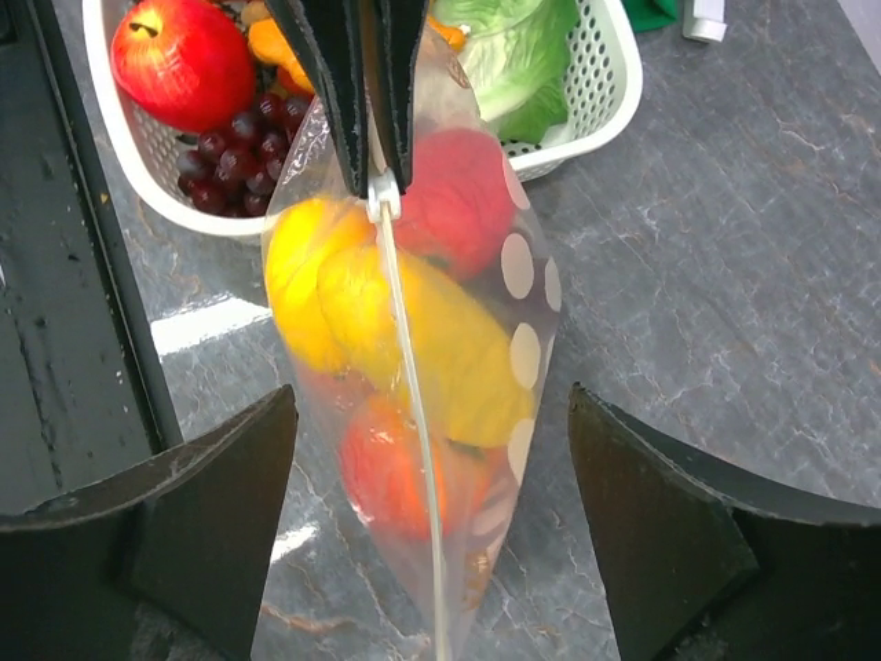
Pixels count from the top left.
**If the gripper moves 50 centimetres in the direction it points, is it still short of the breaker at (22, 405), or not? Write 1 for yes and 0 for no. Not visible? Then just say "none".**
none

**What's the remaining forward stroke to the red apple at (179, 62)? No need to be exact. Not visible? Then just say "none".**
Approx. 24 centimetres.

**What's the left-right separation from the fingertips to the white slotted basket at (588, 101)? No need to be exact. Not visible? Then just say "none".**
Maybe 12 centimetres to the right.

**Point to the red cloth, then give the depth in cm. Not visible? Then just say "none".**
none

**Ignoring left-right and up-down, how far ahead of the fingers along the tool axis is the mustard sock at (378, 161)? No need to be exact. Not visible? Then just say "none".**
none

